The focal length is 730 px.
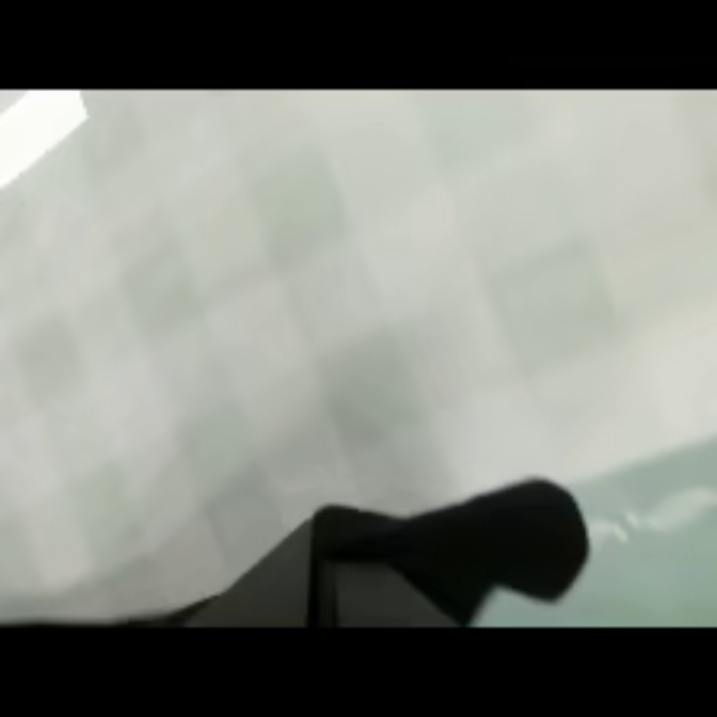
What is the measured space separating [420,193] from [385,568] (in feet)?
0.585

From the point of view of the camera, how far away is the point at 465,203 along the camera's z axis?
0.283 meters

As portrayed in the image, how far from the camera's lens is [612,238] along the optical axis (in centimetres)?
26.0

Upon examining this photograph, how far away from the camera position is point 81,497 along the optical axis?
1.229 ft

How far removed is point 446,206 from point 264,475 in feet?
0.455

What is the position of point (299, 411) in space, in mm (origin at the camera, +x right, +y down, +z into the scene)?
(-5, 6, 318)

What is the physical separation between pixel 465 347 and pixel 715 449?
0.092 m

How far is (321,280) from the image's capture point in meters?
0.310

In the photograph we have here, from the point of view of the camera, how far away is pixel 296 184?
0.314m

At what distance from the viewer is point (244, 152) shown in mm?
325

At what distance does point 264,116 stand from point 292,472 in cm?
15.6

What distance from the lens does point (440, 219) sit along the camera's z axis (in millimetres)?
287

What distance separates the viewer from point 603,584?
0.264m

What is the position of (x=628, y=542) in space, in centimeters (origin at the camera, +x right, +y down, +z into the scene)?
(11.2, 5.1, 25.9)

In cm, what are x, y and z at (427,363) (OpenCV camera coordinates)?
(4.6, -1.4, 29.2)

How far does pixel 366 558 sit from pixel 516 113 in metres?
0.189

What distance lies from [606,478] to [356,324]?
0.370ft

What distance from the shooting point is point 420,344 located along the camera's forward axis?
292 millimetres
